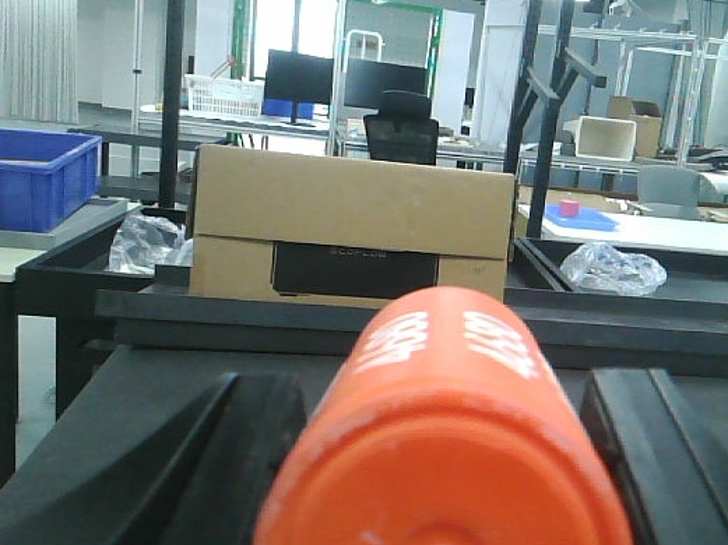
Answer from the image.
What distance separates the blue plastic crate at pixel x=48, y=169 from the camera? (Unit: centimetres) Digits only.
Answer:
138.3
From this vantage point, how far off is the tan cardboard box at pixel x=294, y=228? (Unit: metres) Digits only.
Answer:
0.961
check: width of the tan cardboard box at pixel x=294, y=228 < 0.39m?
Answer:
Yes.
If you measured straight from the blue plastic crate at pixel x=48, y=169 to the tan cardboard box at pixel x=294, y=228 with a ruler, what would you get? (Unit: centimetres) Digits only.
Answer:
71.5
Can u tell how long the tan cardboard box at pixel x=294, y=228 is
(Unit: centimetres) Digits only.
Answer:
44.1
